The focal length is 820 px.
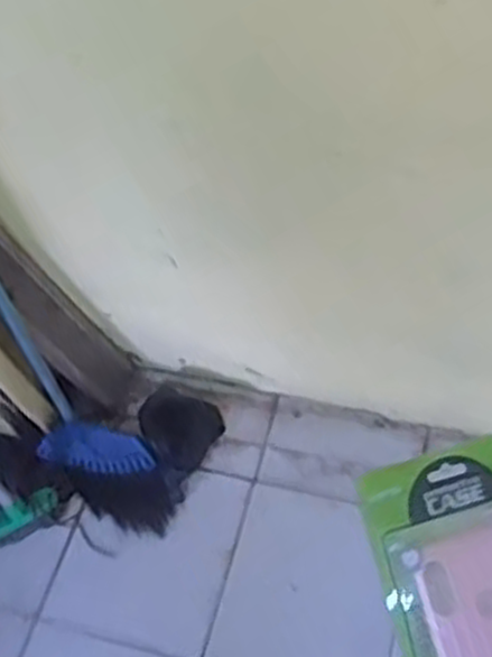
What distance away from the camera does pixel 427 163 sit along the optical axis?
1013 mm

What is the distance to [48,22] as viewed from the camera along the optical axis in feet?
3.078

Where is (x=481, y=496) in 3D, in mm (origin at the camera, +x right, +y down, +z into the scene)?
(143, 97, 513)

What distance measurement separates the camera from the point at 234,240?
128.5 centimetres

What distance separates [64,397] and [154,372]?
20.4 centimetres

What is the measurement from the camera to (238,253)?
4.317 feet

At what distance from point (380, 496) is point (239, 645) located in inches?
40.60

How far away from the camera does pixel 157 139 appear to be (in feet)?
3.641

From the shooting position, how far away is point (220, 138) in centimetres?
108.0

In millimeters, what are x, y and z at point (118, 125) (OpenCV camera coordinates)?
(-174, -279, 1104)

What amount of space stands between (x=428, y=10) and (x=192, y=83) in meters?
0.330

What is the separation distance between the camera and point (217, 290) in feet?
4.621

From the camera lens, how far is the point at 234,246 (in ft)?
4.251

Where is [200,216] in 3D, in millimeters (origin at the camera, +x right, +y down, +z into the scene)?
(-68, -172, 1242)

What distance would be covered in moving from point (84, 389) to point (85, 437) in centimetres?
8.6

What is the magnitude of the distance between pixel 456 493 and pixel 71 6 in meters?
0.685

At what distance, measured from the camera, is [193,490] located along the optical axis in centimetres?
161.4
